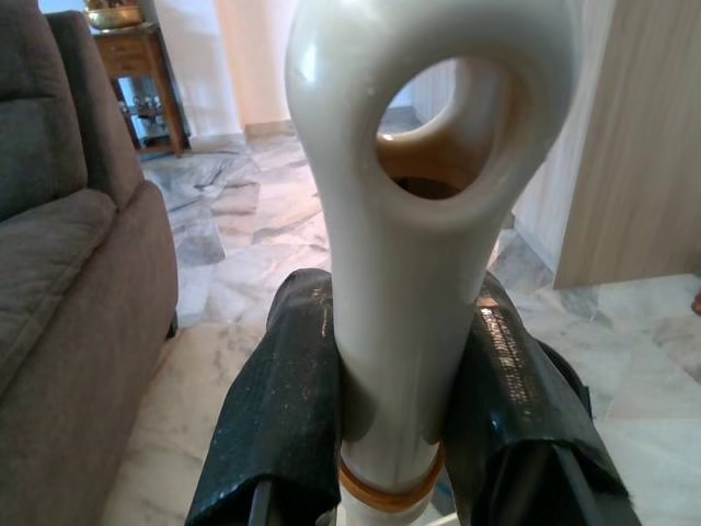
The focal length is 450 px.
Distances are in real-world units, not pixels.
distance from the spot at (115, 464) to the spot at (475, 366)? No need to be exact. 38 inches
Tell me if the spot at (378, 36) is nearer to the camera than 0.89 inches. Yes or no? no
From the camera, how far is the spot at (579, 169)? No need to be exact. 45 inches
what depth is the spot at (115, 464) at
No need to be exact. 33 inches
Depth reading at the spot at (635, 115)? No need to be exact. 41 inches
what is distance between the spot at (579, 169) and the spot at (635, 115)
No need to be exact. 6 inches
